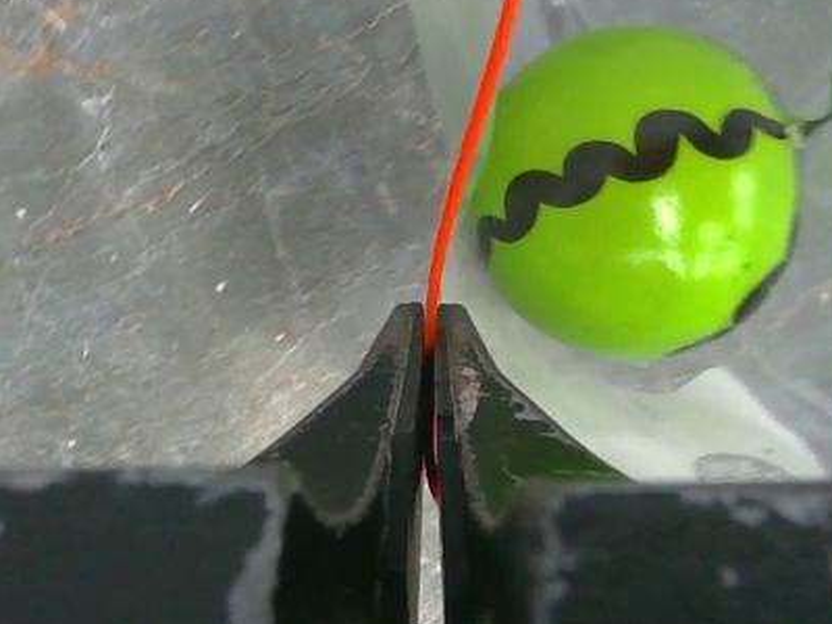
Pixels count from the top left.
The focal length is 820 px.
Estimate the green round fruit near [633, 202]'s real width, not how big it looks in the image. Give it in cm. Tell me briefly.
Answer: roughly 7.2 cm
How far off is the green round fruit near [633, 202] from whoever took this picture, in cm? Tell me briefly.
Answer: Close to 16.9 cm.
